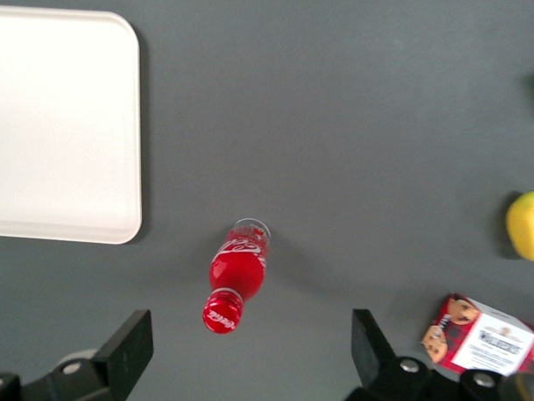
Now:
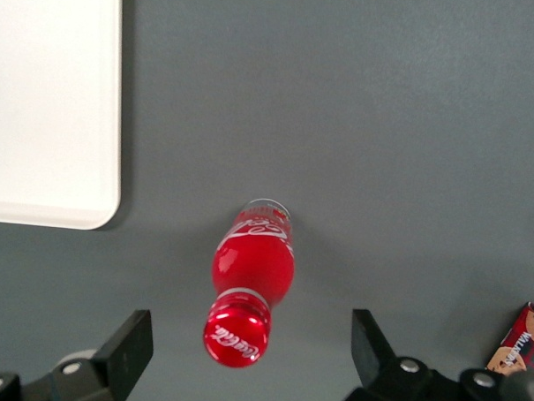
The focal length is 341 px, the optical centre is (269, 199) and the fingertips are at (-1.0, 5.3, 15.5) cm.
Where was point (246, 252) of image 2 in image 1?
[231, 264]
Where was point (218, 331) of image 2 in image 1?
[210, 313]
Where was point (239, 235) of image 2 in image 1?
[226, 252]
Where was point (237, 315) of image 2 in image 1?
[222, 304]
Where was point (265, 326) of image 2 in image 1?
[238, 310]
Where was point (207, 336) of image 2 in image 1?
[205, 316]
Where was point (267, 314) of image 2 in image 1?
[239, 304]
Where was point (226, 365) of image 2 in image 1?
[215, 332]
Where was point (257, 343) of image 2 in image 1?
[233, 319]
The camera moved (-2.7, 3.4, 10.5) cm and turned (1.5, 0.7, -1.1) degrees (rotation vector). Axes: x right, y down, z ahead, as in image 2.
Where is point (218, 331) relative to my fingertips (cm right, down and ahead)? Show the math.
Match in image 1: (210, 313)
Lens distortion: small, but the shift is too small to rely on once the turn is undone
Depth by eye: about 14.7 cm
Right of the camera = (x - centre x) * depth / focal length = (218 - 269) * 14.7 / 341 = -2.2 cm
Down from the camera = (y - centre y) * depth / focal length = (331 - 199) * 14.7 / 341 = 5.7 cm
Offset = (right, down, depth) - fingertips = (-2.2, 5.7, 14.7) - (-1.0, 5.3, 15.5) = (-1.2, 0.4, -0.8) cm
Is that point where the fingertips would close? yes
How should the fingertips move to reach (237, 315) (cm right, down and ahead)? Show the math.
Match in image 1: (222, 304)
Lens distortion: small, but the shift is too small to rely on once the turn is undone
Depth by eye: about 14.8 cm
Right of the camera = (x - centre x) * depth / focal length = (237 - 269) * 14.8 / 341 = -1.4 cm
Down from the camera = (y - centre y) * depth / focal length = (315 - 199) * 14.8 / 341 = 5.0 cm
Offset = (right, down, depth) - fingertips = (-1.4, 5.0, 14.8) - (-1.0, 5.3, 15.5) = (-0.4, -0.3, -0.7) cm
Is that point where the fingertips would close? yes
